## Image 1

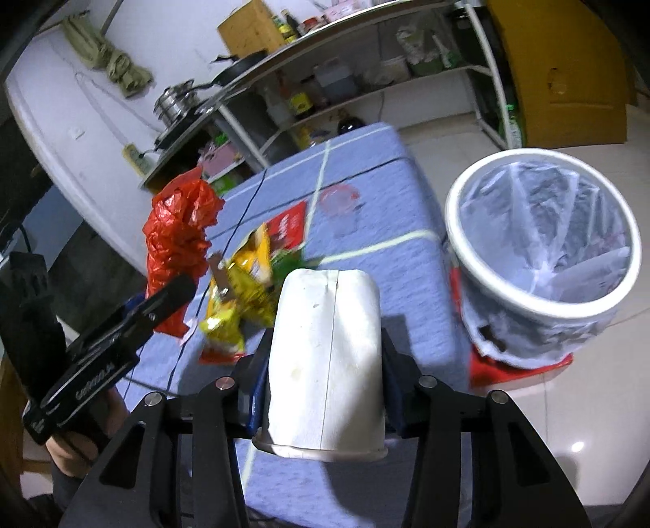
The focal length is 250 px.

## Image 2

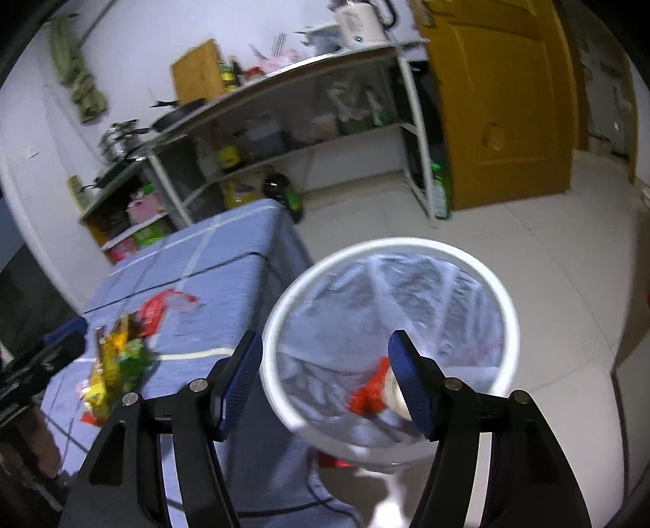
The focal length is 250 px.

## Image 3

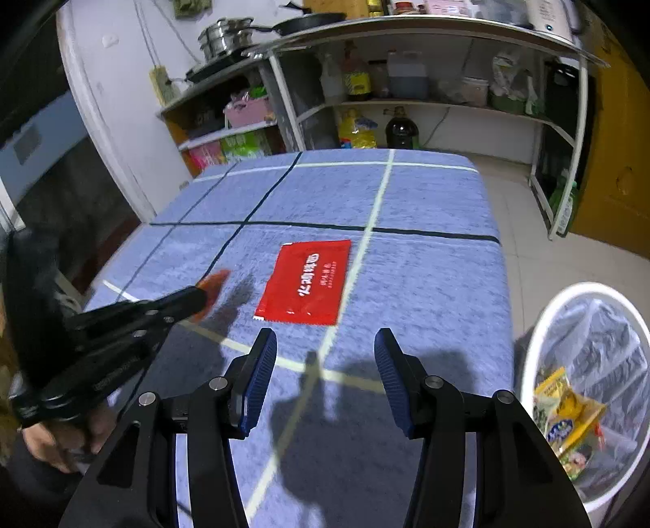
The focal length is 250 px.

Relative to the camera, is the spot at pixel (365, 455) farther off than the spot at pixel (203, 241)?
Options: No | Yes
No
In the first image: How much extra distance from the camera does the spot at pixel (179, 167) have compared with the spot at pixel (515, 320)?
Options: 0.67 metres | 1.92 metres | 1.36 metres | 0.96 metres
0.96 metres
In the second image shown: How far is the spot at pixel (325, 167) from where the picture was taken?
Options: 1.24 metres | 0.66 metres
1.24 metres
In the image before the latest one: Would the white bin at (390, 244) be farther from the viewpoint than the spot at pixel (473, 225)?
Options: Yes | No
No
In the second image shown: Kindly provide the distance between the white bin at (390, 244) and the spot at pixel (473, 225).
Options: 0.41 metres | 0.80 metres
0.80 metres
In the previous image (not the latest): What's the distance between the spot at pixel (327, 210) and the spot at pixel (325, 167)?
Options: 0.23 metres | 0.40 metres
0.23 metres
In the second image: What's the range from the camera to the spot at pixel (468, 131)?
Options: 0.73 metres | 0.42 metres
0.73 metres
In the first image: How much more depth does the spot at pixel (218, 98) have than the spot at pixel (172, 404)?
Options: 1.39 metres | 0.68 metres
0.68 metres
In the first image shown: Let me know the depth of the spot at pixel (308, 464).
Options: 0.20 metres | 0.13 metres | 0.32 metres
0.13 metres
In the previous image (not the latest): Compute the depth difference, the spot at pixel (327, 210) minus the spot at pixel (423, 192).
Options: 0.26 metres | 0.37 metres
0.26 metres
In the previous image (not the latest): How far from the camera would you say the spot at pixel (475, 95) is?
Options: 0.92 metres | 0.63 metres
0.63 metres
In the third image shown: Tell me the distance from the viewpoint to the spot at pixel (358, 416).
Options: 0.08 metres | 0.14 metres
0.14 metres
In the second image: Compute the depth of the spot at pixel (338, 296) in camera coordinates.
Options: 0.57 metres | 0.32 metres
0.32 metres
